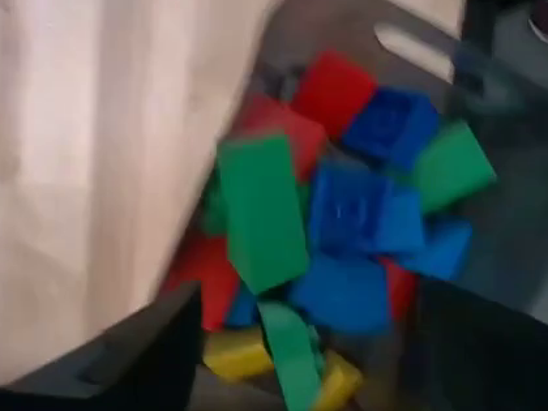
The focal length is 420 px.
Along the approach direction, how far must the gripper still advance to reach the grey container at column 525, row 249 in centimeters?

6.9 cm

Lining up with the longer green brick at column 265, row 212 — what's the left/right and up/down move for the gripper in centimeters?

Left 1.1 cm, then up 0.4 cm

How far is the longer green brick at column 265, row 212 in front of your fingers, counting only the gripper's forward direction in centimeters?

6.3 cm

